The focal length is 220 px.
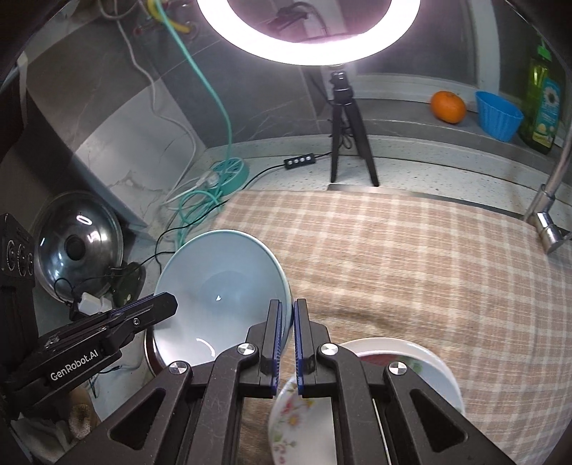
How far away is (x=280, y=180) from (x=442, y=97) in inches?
15.17

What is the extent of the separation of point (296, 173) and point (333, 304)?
1.007 ft

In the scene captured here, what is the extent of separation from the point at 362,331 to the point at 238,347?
0.192m

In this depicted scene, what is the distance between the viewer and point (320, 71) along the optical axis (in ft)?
1.243

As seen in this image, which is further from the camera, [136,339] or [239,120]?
[239,120]

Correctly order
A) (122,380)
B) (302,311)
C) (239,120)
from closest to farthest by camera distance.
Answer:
(302,311) → (122,380) → (239,120)

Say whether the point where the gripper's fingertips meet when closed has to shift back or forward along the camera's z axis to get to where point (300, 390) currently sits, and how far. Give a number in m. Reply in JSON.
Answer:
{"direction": "back", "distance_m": 0.062}

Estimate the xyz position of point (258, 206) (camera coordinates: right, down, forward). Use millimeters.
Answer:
(-51, -74, 389)

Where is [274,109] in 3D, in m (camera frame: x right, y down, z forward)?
(-0.028, -0.302, 0.412)

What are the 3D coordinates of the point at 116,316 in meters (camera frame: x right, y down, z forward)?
(-0.110, 0.043, 0.105)

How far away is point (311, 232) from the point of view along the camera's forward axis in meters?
0.323

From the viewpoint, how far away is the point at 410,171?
36.5 centimetres

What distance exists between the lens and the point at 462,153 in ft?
0.978

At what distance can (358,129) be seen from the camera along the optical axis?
298 mm

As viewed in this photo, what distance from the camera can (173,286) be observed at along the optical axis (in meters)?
0.157

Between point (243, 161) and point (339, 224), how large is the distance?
1.027 feet

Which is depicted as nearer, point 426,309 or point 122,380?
point 426,309

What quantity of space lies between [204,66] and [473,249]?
0.604 m

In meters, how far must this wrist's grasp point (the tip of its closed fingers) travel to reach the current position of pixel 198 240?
0.084

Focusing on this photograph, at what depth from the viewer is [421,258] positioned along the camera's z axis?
0.800 feet

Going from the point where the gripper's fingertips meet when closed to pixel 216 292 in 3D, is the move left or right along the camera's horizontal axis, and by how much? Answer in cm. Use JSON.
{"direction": "left", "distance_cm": 5.7}

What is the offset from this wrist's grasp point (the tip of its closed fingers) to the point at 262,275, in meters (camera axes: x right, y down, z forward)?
(-0.018, -0.018, 0.020)

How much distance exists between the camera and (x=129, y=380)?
0.312 meters

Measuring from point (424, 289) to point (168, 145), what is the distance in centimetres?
62.2

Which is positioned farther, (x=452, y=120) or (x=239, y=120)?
(x=239, y=120)

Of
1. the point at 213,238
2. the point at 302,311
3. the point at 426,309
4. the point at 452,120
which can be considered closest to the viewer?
the point at 302,311

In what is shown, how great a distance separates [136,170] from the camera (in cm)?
40.9
